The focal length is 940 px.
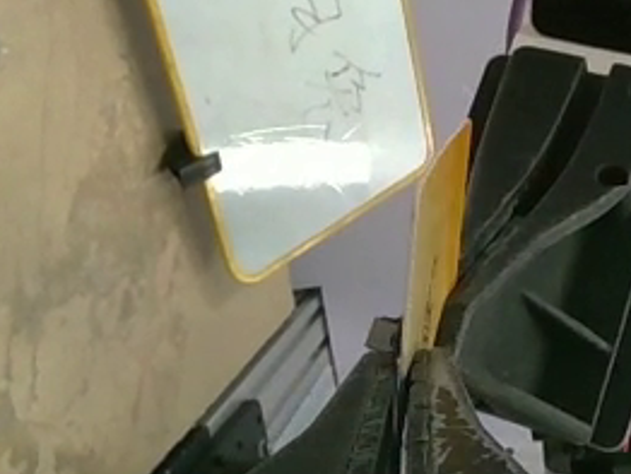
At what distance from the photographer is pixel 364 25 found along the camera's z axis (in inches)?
26.51

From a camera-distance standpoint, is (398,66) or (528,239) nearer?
(528,239)

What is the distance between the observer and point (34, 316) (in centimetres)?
46.5

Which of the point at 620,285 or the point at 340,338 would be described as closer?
the point at 620,285

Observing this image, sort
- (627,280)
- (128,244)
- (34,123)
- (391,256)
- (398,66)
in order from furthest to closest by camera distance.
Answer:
(391,256)
(398,66)
(128,244)
(34,123)
(627,280)

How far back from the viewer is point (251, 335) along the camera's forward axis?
2.389ft

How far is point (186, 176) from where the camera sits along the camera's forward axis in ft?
1.92

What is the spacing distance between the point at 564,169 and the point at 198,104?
0.39 meters

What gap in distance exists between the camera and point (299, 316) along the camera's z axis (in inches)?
32.30

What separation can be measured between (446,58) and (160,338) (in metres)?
0.34

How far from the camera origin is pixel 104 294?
527 millimetres

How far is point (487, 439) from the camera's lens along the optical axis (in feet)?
0.34

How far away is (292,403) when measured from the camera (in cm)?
77.2

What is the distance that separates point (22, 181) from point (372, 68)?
29.8 centimetres

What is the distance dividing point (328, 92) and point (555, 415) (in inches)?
18.61

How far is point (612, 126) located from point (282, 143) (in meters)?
0.42

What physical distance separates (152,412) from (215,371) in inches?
3.80

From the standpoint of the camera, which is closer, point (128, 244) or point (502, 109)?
point (502, 109)

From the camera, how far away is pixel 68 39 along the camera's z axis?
1.695ft

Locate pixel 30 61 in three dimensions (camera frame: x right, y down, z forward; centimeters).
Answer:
(-13.8, -8.6, 48.1)

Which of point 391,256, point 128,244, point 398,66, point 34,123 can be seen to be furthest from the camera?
point 391,256

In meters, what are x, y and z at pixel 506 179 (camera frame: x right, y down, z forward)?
(0.047, -0.014, 0.224)

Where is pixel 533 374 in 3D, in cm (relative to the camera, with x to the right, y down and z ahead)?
(5.1, 3.2, 21.6)
